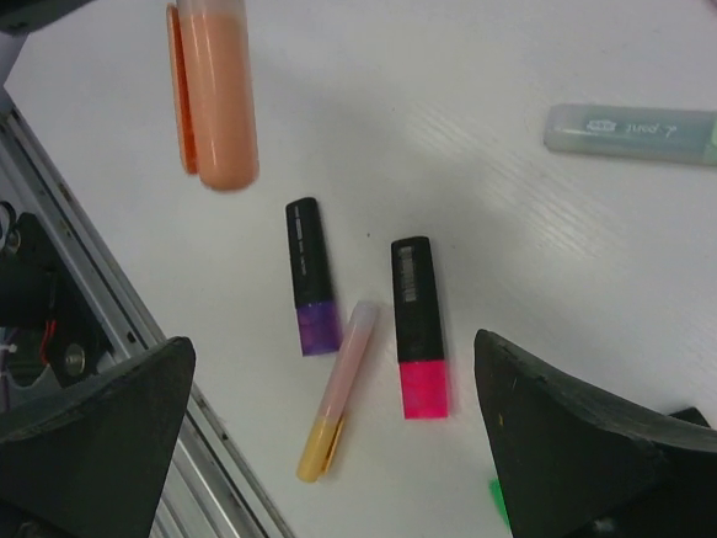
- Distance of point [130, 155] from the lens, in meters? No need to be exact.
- It's roughly 0.43 m from the lens.
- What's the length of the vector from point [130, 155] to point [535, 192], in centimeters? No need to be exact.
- ~35 cm
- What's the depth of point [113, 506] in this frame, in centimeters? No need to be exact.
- Roughly 10 cm.
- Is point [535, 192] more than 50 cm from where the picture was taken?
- no
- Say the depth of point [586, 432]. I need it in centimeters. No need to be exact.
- Estimated at 8 cm.
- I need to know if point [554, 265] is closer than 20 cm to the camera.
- no
